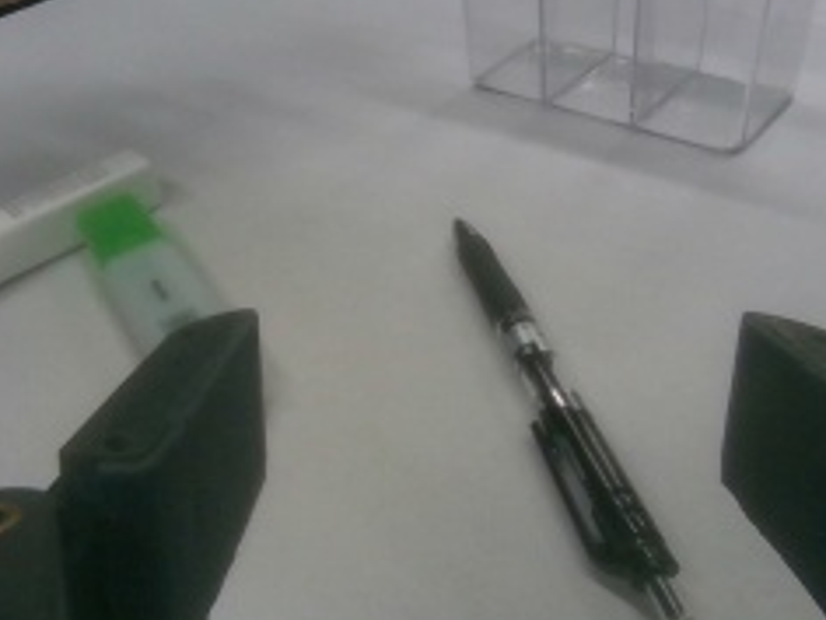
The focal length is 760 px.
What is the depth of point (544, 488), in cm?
18.4
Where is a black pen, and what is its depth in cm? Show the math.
Position in the image: (565, 425)
Opposite edges: (539, 445), (591, 415)
Apparent size = √((591 − 539)² + (445 − 415)²) = 60 px
Real size ≈ 1.4 cm
Distance from the camera = focal length × real size ÷ apparent size = 760 × 1.4 ÷ 60 = 17.7 cm
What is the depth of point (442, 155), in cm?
30.6
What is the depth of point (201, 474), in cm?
7.6
